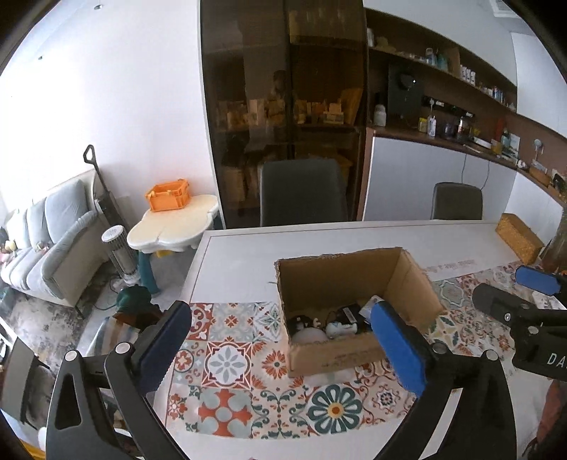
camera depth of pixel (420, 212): 1.167 m.
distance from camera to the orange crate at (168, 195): 1.300 m.
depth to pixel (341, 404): 0.272 m.
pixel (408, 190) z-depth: 1.084 m.
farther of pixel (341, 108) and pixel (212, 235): Pixel (341, 108).
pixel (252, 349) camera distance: 0.370 m.
